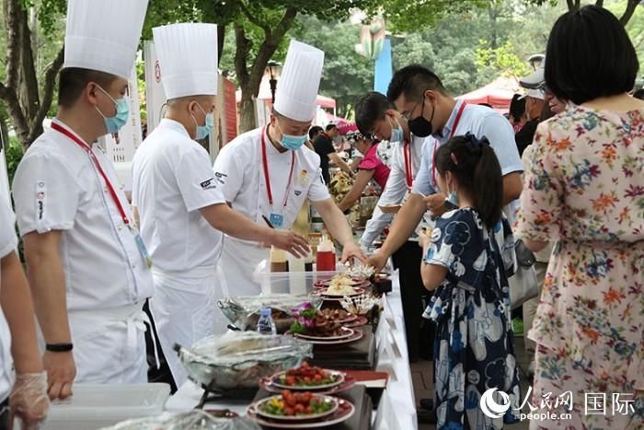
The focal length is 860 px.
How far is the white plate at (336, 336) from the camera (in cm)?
274.4
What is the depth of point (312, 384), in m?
2.107
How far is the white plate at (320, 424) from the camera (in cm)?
190.2
